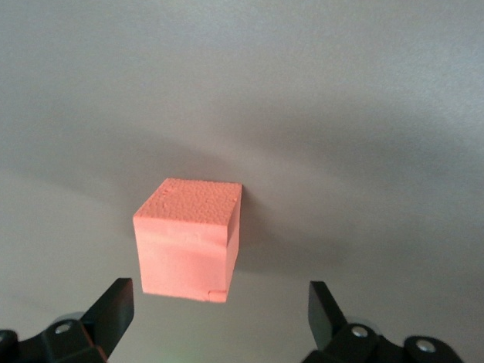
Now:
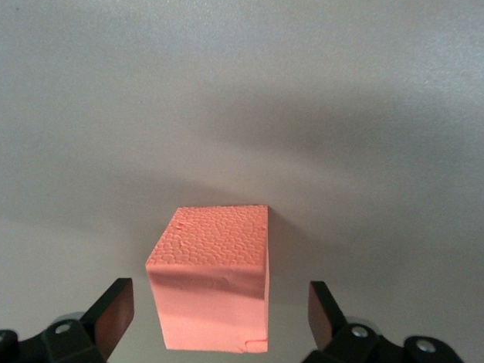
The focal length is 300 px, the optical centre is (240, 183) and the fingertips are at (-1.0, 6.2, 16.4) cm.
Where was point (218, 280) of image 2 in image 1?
[190, 236]
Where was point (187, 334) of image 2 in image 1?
[162, 280]
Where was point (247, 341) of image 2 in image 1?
[210, 291]
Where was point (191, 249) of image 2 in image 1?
[171, 209]
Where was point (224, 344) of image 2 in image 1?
[190, 292]
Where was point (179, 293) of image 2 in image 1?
[158, 244]
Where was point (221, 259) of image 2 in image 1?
[195, 218]
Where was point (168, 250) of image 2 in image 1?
[153, 208]
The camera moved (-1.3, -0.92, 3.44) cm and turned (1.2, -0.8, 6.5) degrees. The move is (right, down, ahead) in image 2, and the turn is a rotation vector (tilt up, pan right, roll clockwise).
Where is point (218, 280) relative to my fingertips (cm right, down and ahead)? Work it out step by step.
In image 1: (190, 236)
Lens distortion: small
Without the rotation = (190, 236) rotated by (-1.2, 0.8, -6.5) degrees = (201, 247)
Disparity in y = 247 - 280 = -33 px
Pixels from centre = 247 - 183 = 64 px
Depth = (focal length * move down - pixels from centre * move ahead) / disparity = (300 * (-0.92) - 64 * 3.44) / (-33) = (-276 - 220.16) / (-33) = -496.16 / (-33) = 15.0 cm
Right of the camera = (x - centre x) * depth / focal length = (218 - 240) * 15.0 / 300 = -1.1 cm
Down from the camera = (y - centre y) * depth / focal length = (280 - 183) * 15.0 / 300 = 4.8 cm
From the fingertips = (right, down, depth) - fingertips = (-1.1, 4.8, 15.0) - (-1.0, 6.2, 16.4) = (-0.1, -1.4, -1.4) cm
Between the fingers? maybe
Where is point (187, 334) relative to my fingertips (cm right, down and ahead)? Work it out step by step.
In image 1: (162, 280)
Lens distortion: small
Without the rotation = (162, 280) rotated by (-1.2, 0.8, -6.5) degrees = (178, 295)
Disparity in y = 295 - 334 = -39 px
Pixels from centre = 295 - 183 = 112 px
Depth = (focal length * move down - pixels from centre * move ahead) / disparity = (300 * (-0.92) - 112 * 3.44) / (-39) = (-276 - 385.28) / (-39) = -661.28 / (-39) = 17.0 cm
Right of the camera = (x - centre x) * depth / focal length = (187 - 240) * 17.0 / 300 = -3.0 cm
Down from the camera = (y - centre y) * depth / focal length = (334 - 183) * 17.0 / 300 = 8.6 cm
From the fingertips = (right, down, depth) - fingertips = (-3.0, 8.6, 17.0) - (-1.0, 6.2, 16.4) = (-2.0, 2.4, 0.6) cm
Between the fingers? no
